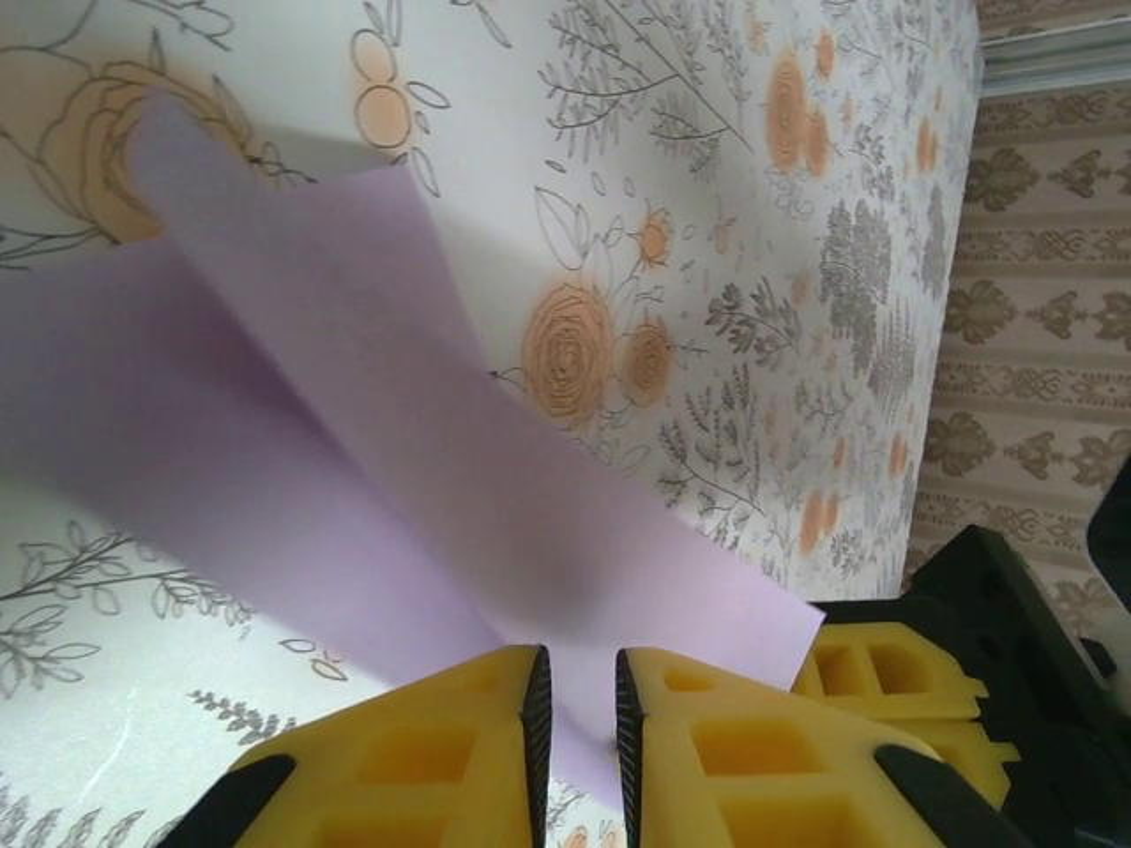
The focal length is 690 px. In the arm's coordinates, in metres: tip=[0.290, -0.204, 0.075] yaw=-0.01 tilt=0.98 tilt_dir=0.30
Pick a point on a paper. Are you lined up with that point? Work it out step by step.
Paper: pixel (276, 410)
Spot straight below the gripper: (344, 587)
Offset right in the image ≈ -0.009 m
Offset up in the image ≈ 0.034 m
Image right, in the arm's axes = (cos(yaw), sin(yaw)) = (cos(-0.01), sin(-0.01)) = (1.000, -0.010)
Image up, in the arm's axes = (-sin(yaw), cos(yaw)) = (0.010, 1.000)
Move = offset right * image right + offset up * image up = -0.009 * (1.000, -0.010) + 0.034 * (0.010, 1.000) = (-0.009, 0.034) m
Goal = tip + move = (0.290, -0.204) + (-0.009, 0.034) = (0.281, -0.170) m
Length of the move = sqrt((-0.009)^2 + 0.034^2) = 0.035 m
Lined up (within 0.02 m)? 0.035 >= 0.02, so no
